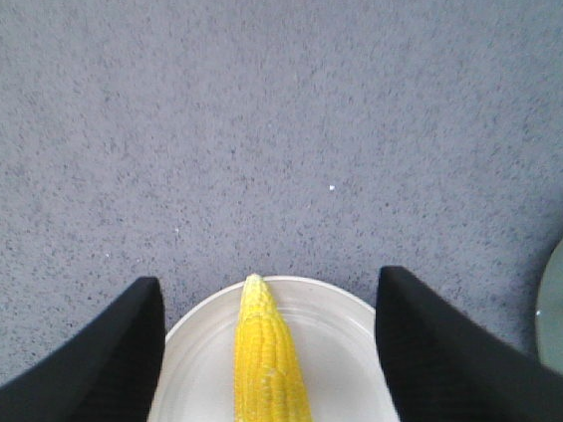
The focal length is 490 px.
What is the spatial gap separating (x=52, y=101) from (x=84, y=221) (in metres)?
0.135

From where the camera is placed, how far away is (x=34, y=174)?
1.400 ft

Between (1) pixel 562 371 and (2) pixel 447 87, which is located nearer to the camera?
(1) pixel 562 371

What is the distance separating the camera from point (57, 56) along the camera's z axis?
0.485 metres

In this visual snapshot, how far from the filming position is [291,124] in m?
0.458

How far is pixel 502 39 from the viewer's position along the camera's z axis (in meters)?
0.511

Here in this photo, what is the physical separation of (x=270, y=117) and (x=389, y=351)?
0.368m

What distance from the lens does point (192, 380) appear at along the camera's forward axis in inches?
13.74

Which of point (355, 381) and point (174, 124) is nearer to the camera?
point (355, 381)

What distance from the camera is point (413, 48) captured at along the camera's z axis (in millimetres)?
503

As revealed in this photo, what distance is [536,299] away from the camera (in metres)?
0.393

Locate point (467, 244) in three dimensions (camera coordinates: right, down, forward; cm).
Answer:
(15.1, 2.7, 41.1)

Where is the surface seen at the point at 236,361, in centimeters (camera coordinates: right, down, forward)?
(-2.9, 9.7, 32.4)

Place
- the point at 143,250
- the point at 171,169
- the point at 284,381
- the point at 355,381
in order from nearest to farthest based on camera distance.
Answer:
the point at 284,381
the point at 355,381
the point at 143,250
the point at 171,169

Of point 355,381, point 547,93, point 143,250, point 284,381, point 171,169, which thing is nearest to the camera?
point 284,381

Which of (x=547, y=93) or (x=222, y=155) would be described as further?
(x=547, y=93)

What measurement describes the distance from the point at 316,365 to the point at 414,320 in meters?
0.275

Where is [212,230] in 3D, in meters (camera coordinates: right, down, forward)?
(-0.057, 0.016, 0.409)

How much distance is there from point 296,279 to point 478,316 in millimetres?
142

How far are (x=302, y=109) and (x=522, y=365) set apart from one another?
40.5 cm

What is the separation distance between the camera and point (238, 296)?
36.2cm

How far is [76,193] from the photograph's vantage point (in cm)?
42.0

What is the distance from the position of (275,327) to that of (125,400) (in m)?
0.242
